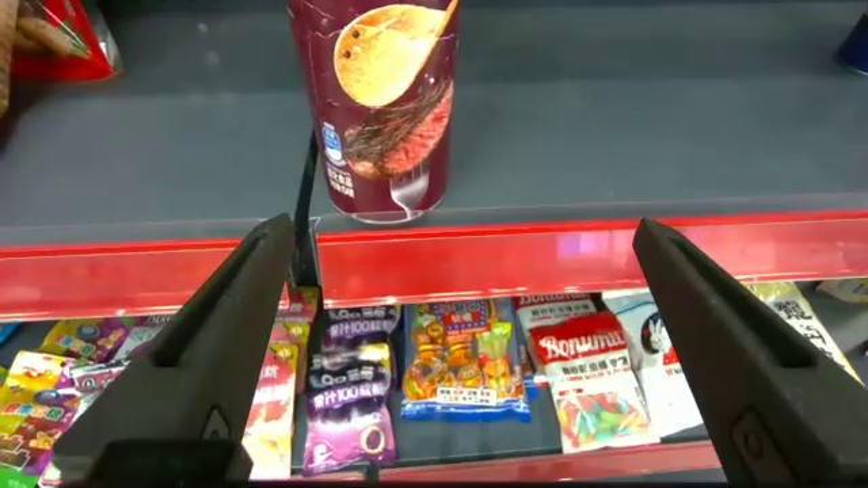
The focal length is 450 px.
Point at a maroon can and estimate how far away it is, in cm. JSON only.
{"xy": [377, 45], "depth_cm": 15.3}
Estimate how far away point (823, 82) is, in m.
0.328
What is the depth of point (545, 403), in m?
0.566
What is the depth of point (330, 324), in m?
0.611
